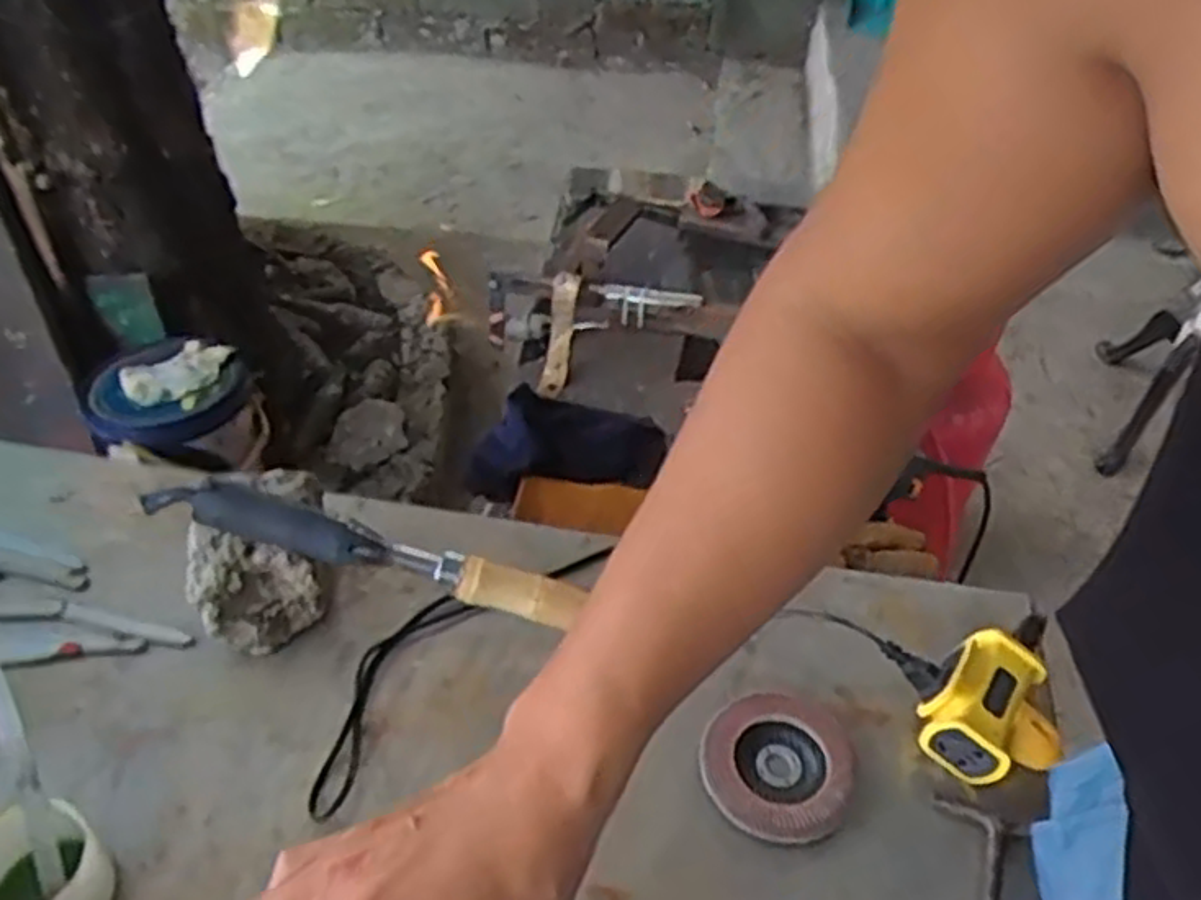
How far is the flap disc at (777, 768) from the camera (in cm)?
60.9
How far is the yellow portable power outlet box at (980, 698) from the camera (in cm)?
61.6
